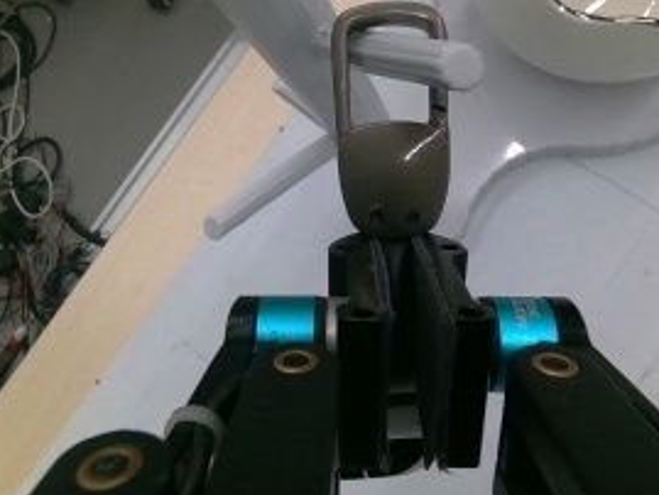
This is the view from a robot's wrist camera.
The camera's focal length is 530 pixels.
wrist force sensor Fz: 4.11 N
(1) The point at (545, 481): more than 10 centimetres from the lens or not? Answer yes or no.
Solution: No.
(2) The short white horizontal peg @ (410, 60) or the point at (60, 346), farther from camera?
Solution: The point at (60, 346).
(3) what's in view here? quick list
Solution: A black gripper with blue parts, a dark metal padlock-like object, a white stand with pegs, a rounded white object and some tangled cables.
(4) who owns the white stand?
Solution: Can't tell from a photo
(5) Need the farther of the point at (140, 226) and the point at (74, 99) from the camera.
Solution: The point at (74, 99).
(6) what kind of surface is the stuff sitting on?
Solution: White tabletop with a light wood-coloured edge
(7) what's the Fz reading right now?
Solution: 4.11 N
